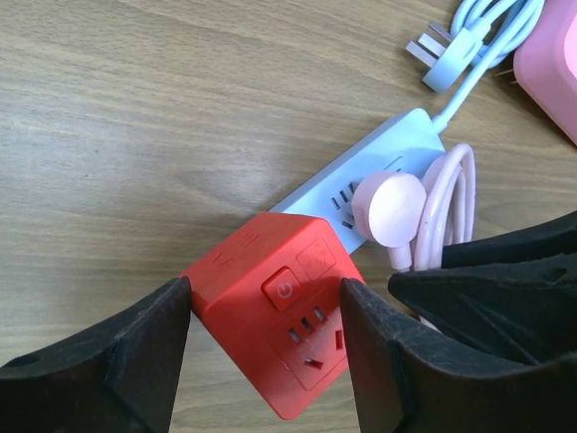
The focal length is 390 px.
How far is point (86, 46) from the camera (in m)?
0.183
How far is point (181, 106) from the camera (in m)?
0.202
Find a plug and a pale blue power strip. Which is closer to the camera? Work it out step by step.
Plug: at (266, 287), depth ≈ 13.6 cm
Pale blue power strip: at (405, 143), depth ≈ 22.3 cm
Comparison: 13.6 < 22.3
Closer: plug
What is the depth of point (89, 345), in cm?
8.4
